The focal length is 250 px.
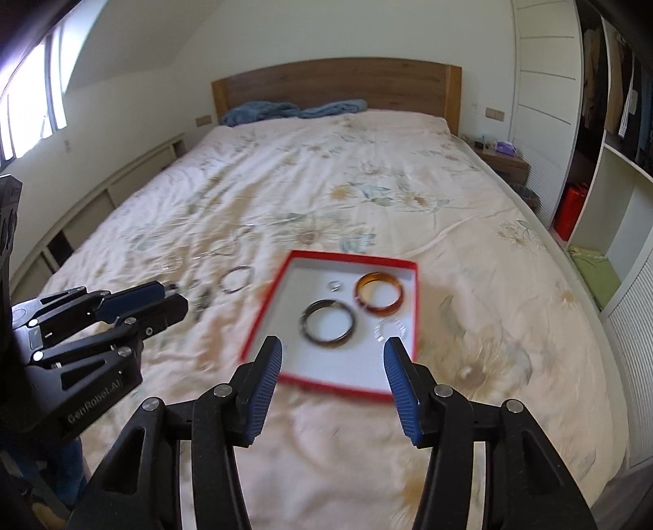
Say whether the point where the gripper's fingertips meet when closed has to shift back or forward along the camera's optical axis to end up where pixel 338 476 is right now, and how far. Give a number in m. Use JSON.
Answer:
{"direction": "forward", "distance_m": 0.069}

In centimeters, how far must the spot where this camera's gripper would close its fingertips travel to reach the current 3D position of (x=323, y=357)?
20.0

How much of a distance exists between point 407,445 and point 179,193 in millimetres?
999

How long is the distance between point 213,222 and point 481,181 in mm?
806

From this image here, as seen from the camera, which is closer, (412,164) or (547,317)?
(547,317)

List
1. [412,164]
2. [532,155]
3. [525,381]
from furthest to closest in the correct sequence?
1. [532,155]
2. [412,164]
3. [525,381]

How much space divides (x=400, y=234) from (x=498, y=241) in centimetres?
21.1

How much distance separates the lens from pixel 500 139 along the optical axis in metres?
1.46

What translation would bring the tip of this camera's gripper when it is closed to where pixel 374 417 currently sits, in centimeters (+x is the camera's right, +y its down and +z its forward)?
(4.6, 12.2, 12.2)

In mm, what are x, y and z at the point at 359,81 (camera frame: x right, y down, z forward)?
(180, -1348, 1332)

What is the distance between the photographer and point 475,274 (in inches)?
15.05

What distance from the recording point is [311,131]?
1131 millimetres

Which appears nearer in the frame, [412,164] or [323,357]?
[323,357]

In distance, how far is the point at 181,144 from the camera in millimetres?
1779

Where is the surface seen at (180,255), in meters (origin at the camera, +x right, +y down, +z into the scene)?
(-0.335, -0.050, 0.478)

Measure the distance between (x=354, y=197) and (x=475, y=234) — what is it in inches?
11.99

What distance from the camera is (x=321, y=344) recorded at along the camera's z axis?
329mm

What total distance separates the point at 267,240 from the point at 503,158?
64.84 inches

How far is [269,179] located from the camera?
2.368 feet

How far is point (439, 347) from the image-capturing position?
313 mm

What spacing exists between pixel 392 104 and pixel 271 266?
1.62 metres

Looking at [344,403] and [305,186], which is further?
[305,186]

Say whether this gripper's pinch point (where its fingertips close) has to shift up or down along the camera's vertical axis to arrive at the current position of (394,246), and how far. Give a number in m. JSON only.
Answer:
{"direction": "up", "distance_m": 0.094}

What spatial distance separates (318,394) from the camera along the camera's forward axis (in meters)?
0.28

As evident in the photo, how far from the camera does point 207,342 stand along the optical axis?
33.3 cm

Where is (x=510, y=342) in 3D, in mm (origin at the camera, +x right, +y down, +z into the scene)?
(255, 92, 288)

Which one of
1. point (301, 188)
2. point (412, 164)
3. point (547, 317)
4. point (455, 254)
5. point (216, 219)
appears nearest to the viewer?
point (547, 317)
